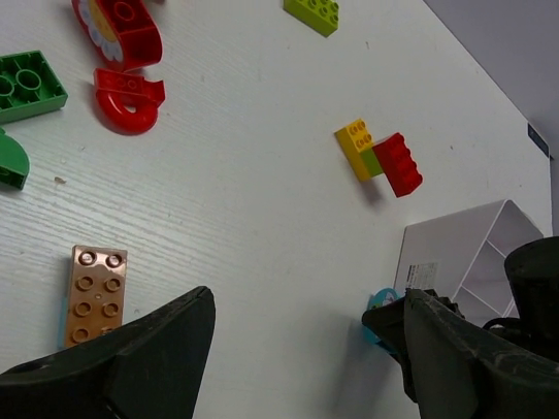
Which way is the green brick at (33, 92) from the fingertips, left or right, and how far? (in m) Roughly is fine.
Estimate: 0.18 m left.
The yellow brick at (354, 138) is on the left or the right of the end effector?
Hmm, right.
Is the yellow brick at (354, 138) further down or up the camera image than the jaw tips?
The yellow brick at (354, 138) is further up in the camera image.
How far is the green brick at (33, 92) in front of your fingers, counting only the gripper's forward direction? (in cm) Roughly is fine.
Around 16 cm forward.
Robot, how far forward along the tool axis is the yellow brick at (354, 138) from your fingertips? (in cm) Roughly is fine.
Something like 30 cm.
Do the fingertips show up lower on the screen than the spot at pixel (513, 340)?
No.
